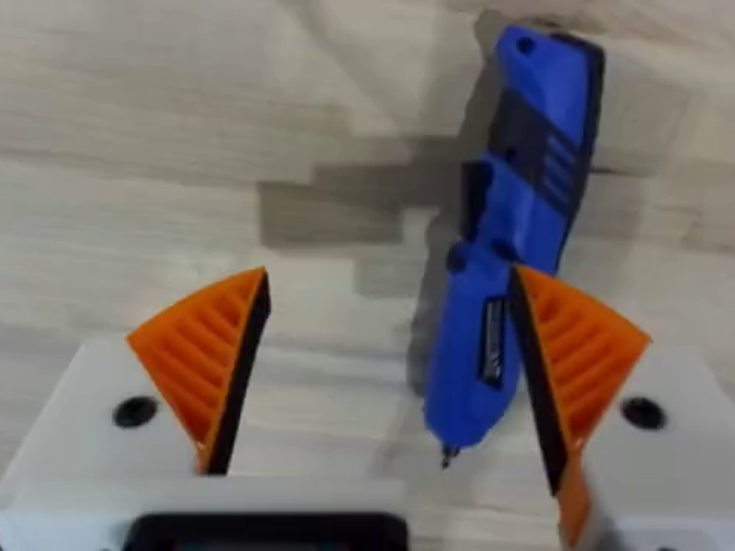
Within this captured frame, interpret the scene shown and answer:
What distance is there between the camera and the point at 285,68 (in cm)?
25.0

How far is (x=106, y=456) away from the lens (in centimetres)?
13.9

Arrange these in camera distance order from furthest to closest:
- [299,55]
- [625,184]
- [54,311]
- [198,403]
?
[54,311]
[625,184]
[299,55]
[198,403]

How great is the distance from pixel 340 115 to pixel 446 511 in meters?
0.255

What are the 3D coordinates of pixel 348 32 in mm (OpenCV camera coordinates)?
(-8, -107, 244)

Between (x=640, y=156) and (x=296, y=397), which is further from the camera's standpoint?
(x=296, y=397)

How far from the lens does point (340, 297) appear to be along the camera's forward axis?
296 mm

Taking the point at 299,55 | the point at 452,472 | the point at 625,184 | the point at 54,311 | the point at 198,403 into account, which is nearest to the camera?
the point at 198,403

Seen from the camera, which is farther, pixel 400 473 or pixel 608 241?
pixel 400 473

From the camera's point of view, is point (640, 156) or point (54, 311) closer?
point (640, 156)

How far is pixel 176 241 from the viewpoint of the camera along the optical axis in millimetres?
283

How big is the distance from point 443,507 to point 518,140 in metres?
0.241

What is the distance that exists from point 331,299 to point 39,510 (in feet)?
0.599

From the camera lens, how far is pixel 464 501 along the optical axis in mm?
356

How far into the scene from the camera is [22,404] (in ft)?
1.060

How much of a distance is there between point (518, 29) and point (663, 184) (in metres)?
0.110

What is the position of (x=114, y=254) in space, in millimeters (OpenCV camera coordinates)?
(-128, -11, 286)

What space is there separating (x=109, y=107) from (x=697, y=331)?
32.2 cm

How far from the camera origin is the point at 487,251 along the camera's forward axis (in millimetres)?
249

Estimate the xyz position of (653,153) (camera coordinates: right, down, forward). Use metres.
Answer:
(0.137, -0.058, 0.265)

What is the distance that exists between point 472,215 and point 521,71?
0.063 meters

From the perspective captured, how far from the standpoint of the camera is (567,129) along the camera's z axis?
0.745 feet

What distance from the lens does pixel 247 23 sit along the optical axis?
0.243m
